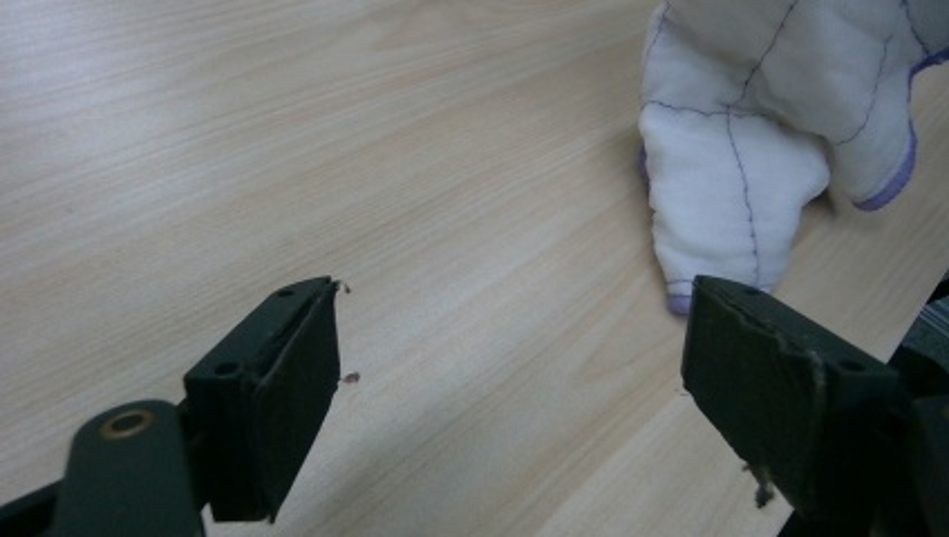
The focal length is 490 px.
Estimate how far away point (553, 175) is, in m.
0.20
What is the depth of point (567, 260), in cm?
17.7
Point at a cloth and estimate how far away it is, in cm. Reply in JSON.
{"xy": [739, 157], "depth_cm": 17.5}
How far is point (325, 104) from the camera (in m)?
0.20
